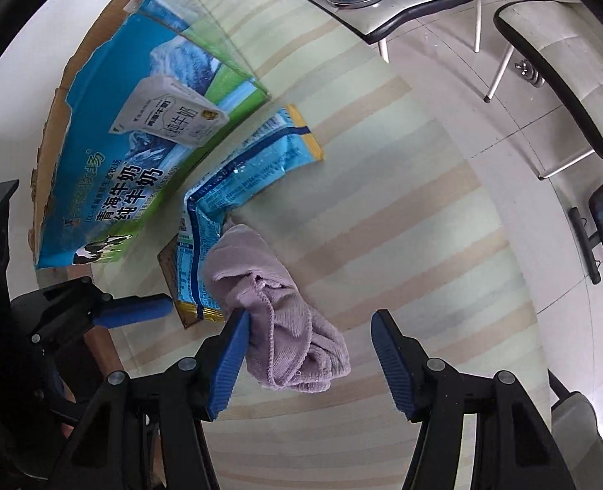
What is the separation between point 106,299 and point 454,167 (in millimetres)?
266

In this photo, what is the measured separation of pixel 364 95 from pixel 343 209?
7.6 cm

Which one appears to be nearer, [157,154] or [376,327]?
[376,327]

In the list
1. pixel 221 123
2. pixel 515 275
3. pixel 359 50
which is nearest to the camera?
pixel 515 275

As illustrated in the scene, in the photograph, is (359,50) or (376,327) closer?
(376,327)

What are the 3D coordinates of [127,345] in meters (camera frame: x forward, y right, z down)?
(0.289, -0.256, 0.145)

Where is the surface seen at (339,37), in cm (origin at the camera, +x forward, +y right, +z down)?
(14.1, 2.6, -15.4)

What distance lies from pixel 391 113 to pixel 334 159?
0.046 meters

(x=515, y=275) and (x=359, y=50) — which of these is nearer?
(x=515, y=275)

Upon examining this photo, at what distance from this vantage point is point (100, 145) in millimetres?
113

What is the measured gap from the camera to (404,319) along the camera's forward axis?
0.435 feet

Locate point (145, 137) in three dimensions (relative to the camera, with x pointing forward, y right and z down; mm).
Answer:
(134, -103, -71)

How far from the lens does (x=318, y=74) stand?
5.90 inches

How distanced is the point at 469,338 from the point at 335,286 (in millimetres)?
87

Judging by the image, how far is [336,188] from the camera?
148mm

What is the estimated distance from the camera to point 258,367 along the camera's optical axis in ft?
0.354

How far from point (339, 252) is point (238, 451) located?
242 millimetres

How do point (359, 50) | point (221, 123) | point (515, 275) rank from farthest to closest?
1. point (221, 123)
2. point (359, 50)
3. point (515, 275)

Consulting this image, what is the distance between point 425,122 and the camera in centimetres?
12.3

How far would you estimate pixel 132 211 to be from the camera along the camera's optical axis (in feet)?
0.639

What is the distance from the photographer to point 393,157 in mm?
133

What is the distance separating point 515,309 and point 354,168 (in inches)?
5.01

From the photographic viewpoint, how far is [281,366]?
0.108 metres
